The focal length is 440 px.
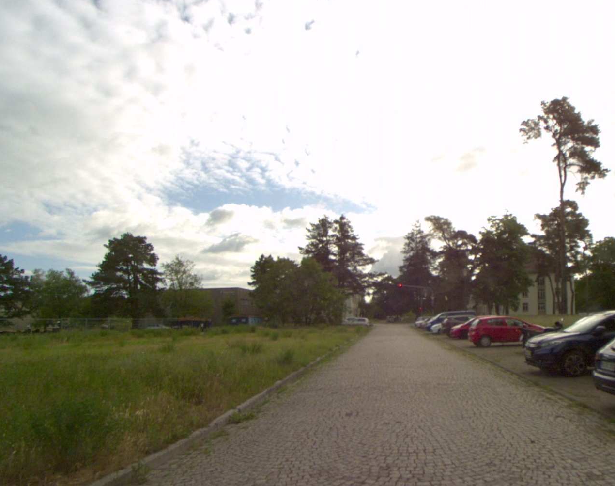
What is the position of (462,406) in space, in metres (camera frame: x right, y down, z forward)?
(2.90, 3.01, 7.49)

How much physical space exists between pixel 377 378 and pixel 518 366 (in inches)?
204

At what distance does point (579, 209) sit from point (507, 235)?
517 inches

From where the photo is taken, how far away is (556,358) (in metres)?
9.45

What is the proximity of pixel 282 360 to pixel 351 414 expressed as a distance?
6612 mm

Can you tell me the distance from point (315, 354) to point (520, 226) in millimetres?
63889

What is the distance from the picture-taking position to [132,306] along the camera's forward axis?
282 feet

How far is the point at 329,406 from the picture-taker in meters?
8.28

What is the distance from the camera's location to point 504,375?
1140 centimetres

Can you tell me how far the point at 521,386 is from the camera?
9517 millimetres

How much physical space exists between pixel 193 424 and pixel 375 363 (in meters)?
9.46

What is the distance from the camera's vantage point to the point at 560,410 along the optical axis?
7.00 m

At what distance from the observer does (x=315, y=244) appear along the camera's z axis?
81052mm

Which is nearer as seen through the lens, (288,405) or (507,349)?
(288,405)

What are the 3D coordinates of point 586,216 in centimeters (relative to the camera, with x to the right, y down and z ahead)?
(4079, -430, 5968)

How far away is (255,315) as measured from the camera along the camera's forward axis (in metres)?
61.7

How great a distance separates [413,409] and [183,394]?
4156 mm

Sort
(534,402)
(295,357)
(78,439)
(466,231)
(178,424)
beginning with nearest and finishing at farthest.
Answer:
(78,439), (178,424), (534,402), (295,357), (466,231)

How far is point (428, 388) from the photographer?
9405 mm

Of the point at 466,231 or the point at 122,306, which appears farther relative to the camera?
the point at 122,306

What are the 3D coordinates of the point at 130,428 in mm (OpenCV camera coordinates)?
(-2305, 2479, 6061)

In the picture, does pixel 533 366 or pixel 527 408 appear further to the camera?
pixel 533 366

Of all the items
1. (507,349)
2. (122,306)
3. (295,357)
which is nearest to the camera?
(295,357)
